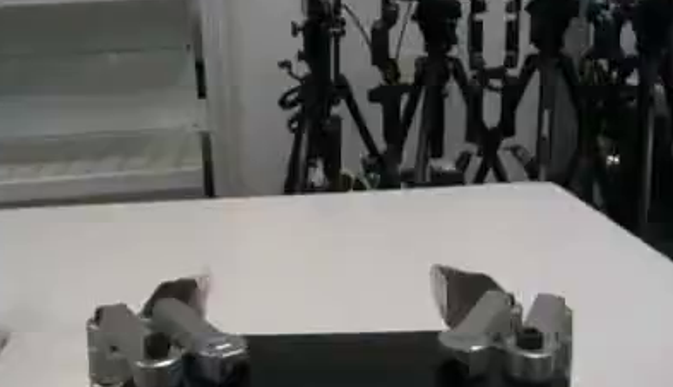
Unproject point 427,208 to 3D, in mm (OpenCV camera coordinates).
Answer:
(107, 17, 686)

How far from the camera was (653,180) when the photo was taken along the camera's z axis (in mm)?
1336

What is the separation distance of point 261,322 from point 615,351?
0.845 ft

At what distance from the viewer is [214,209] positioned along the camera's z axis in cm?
70.3

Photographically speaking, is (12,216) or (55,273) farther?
(12,216)

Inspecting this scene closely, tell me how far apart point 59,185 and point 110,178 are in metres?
0.099

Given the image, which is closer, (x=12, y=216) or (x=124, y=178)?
(x=12, y=216)

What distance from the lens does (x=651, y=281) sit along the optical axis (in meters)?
0.498

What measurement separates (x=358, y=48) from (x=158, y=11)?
22.17 inches

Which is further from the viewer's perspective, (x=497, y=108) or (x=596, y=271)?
(x=497, y=108)

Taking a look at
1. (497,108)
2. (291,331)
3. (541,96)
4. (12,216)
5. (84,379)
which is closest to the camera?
(84,379)

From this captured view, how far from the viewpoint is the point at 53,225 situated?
66.7cm

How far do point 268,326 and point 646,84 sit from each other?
122.0 cm

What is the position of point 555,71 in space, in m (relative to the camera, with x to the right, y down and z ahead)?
(0.499, -0.280, 1.303)

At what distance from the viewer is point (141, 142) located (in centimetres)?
132.3

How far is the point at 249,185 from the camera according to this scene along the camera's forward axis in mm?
1661

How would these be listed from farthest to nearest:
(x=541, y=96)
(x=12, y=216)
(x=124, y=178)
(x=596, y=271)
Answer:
(x=541, y=96) → (x=124, y=178) → (x=12, y=216) → (x=596, y=271)

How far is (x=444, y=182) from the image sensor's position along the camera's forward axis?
1.315 meters

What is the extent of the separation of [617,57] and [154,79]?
3.606ft

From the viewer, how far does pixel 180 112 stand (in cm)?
143.5

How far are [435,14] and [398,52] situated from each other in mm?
296

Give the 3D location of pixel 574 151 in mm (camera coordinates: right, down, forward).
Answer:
(547, -98, 1325)

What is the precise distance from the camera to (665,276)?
0.504m
